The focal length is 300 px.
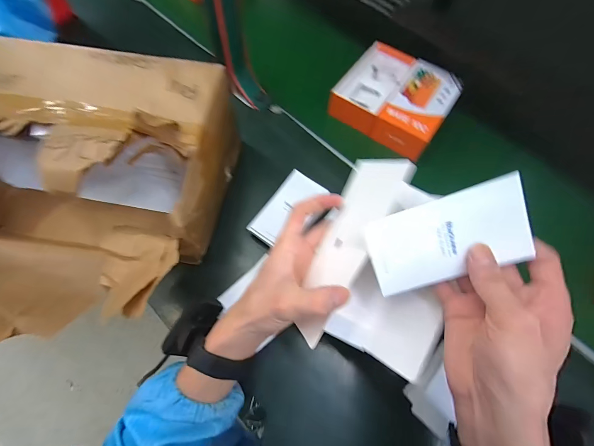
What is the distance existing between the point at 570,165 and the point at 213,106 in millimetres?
1153

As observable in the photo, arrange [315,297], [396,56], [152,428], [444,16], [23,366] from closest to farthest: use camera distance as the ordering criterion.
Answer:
[315,297], [152,428], [396,56], [23,366], [444,16]

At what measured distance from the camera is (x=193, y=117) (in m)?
0.373

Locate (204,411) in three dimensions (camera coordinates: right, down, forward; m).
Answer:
(-0.087, 0.178, 0.283)

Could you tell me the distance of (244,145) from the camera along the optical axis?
542 millimetres

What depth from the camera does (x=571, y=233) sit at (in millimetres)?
927

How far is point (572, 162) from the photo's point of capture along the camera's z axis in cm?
96.6

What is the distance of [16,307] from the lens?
15.25 inches

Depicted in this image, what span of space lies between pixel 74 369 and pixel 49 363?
78 mm

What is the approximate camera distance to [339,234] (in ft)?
0.953

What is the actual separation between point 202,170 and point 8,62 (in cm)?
31.6

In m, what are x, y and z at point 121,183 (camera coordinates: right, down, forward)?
(-0.290, -0.065, 0.496)

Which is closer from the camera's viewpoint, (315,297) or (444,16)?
(315,297)

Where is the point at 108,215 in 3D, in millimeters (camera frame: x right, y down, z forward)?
(-323, -12, 513)

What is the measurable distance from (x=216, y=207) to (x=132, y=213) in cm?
17.4

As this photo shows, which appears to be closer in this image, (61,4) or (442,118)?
(442,118)

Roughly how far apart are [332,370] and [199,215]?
0.278 m

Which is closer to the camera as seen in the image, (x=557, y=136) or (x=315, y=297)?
(x=315, y=297)

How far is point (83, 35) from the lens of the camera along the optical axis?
737 millimetres

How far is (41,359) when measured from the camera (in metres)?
0.995

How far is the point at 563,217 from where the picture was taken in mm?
967

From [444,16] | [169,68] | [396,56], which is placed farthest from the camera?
[444,16]

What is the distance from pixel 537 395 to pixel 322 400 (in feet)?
0.968
